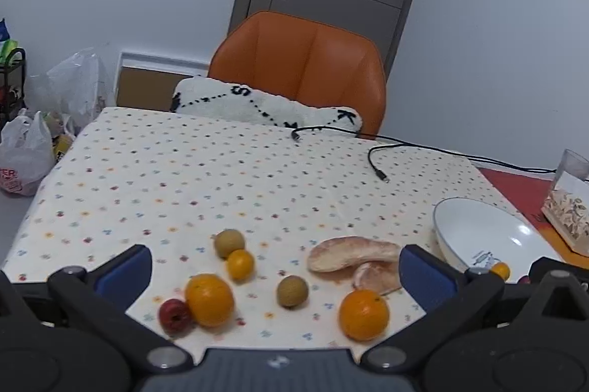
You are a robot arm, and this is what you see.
**Suppose the white plastic bag at x=24, y=150 gets nudged to the right in the picture; would it end up more centred?**
Yes.

**When sorting by increasing size, is it an error if the yellow fruit at x=210, y=298 comes later than the white plastic bag at x=24, y=150?**
Yes.

**With a close-up lens at one fixed working distance, which of the brown round fruit at x=291, y=291 or the white plastic bag at x=24, y=150 would take less scanning to image completely?**
The brown round fruit.

**Does nudging the small red fruit at x=176, y=319 toward the left edge of the picture mean closing in on the brown round fruit at x=291, y=291 sideways?**
No.

**Cropping steadily from the right border, which object starts losing pixels first: the small red fruit at x=176, y=319 or the brown round fruit at x=291, y=291?**
The brown round fruit.

